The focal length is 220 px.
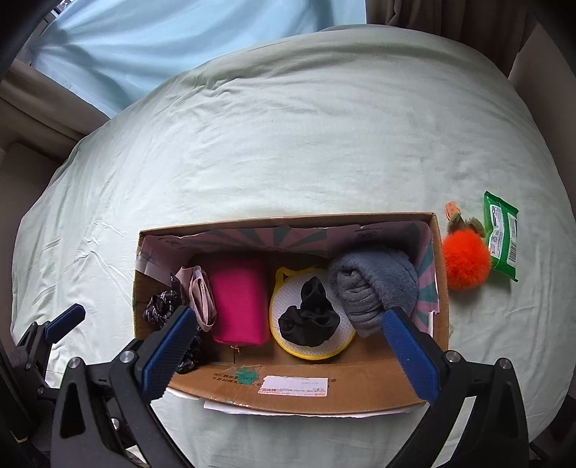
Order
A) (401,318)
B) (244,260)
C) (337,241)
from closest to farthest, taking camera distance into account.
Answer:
1. (401,318)
2. (337,241)
3. (244,260)

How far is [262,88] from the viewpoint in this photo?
0.36m

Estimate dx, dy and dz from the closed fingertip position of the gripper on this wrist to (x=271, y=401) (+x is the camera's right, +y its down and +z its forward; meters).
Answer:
(-0.017, 0.102, 0.032)

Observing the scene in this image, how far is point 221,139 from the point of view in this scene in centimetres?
34.9

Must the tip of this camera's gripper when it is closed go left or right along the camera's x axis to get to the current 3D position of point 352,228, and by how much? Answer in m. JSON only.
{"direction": "right", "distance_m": 0.053}

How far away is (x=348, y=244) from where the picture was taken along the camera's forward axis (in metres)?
0.21

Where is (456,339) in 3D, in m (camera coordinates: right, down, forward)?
(0.213, 0.119, 0.203)

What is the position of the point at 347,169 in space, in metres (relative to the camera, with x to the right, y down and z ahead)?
(0.080, -0.106, 0.286)

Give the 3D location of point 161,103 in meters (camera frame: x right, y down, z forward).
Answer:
(-0.352, -0.390, 0.438)

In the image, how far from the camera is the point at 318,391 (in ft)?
0.56

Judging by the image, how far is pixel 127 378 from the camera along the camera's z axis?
0.05m

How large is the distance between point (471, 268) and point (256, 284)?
0.25m

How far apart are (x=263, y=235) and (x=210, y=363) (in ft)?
0.62

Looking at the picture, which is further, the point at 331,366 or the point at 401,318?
the point at 331,366

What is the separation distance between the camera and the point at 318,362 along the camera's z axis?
23.7cm

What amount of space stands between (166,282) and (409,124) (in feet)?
1.40

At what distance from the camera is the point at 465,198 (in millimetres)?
237

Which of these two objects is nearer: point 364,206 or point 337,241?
point 337,241

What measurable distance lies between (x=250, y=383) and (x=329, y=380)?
80 mm

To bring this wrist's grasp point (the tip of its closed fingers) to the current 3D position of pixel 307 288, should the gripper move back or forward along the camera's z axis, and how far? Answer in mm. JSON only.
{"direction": "forward", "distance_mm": 90}

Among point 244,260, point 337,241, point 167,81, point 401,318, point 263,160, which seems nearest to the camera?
point 401,318

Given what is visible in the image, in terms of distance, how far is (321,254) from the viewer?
0.25 meters

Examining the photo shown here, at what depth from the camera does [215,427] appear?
23.9 cm

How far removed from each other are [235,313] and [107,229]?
40.3 cm

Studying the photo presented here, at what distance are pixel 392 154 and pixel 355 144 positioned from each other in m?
0.06

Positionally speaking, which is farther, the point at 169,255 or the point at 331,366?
the point at 169,255

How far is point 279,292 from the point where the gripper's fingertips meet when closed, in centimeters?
12.8
